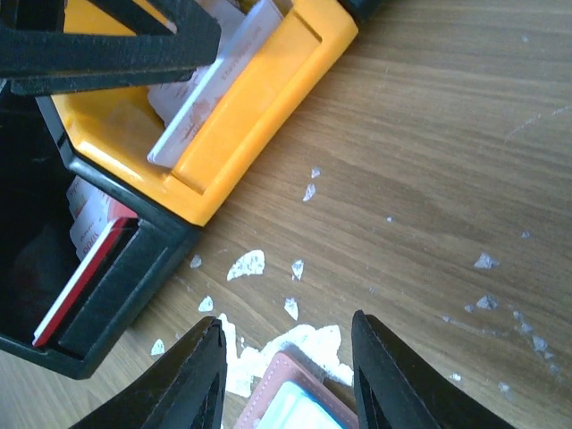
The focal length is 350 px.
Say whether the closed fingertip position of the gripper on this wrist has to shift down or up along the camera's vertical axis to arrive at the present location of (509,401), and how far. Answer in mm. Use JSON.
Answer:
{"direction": "down", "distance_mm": 31}

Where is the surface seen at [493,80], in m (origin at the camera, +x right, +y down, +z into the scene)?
(0.086, -0.056, 0.144)

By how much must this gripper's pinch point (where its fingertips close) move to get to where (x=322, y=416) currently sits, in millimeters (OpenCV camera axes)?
(13, 47, 43)

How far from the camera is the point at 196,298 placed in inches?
8.10

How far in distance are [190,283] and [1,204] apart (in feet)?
0.526

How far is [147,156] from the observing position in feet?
0.530

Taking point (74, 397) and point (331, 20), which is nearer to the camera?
point (331, 20)

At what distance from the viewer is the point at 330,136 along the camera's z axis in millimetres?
180

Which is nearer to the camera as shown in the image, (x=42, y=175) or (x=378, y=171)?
(x=378, y=171)

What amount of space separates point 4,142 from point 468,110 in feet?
0.912

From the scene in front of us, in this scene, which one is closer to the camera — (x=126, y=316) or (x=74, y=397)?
(x=126, y=316)

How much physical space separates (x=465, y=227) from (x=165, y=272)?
0.149 meters

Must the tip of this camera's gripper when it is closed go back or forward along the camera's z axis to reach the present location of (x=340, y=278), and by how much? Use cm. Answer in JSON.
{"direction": "forward", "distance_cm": 6.5}

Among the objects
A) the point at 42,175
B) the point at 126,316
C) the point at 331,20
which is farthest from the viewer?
the point at 42,175

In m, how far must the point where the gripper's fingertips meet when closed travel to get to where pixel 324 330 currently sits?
0.069

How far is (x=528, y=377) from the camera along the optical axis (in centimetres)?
11.8

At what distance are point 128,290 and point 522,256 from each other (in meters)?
0.185

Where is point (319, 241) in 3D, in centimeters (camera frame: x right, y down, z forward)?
(1.6, 1.3, 17.1)

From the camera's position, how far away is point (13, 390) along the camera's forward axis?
29.5 cm

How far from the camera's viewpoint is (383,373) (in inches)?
2.83

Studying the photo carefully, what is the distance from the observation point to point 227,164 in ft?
0.562

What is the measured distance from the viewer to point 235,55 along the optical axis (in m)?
0.151

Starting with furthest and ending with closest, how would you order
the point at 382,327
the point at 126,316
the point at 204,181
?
the point at 126,316 > the point at 204,181 > the point at 382,327

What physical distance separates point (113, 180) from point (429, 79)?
0.153 metres

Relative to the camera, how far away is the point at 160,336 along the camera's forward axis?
0.215 m

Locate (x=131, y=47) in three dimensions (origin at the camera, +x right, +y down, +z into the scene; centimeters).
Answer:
(-5.0, -5.4, 11.0)

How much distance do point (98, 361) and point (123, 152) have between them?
126mm
